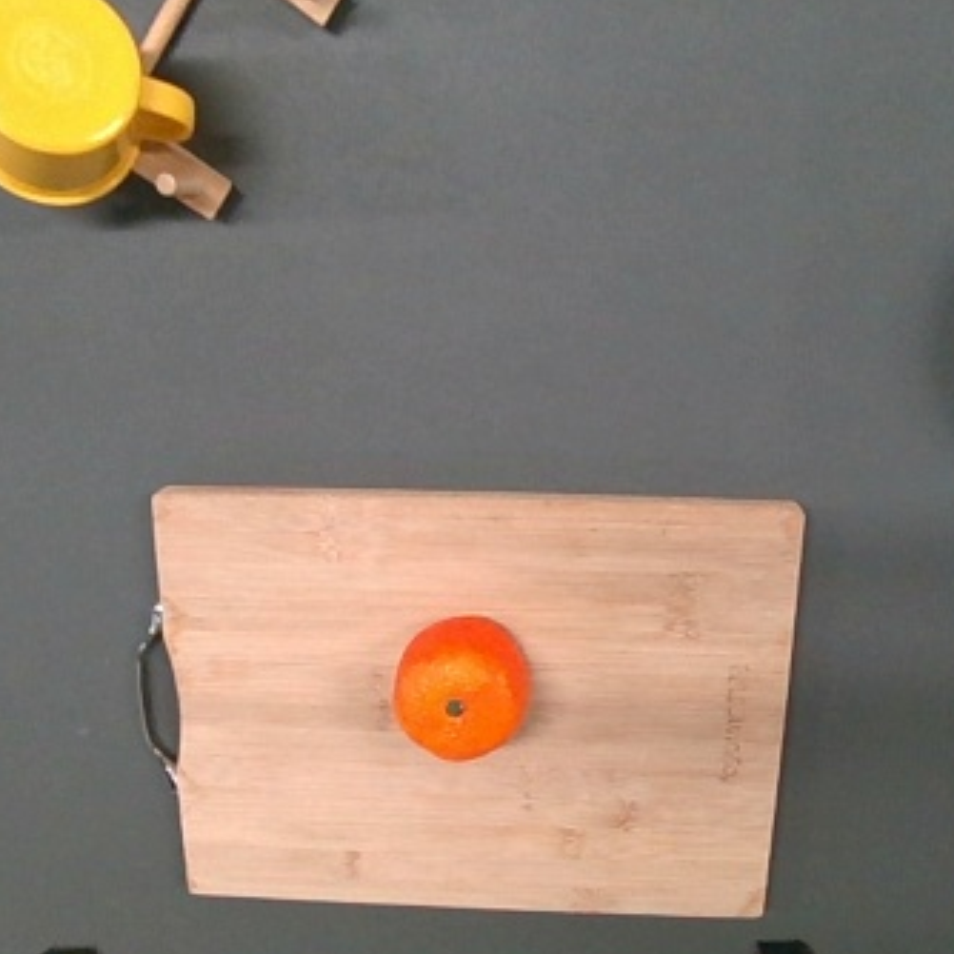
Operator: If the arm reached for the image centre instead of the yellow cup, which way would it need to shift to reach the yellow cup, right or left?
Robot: Left.
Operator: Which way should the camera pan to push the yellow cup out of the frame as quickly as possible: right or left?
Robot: Right.
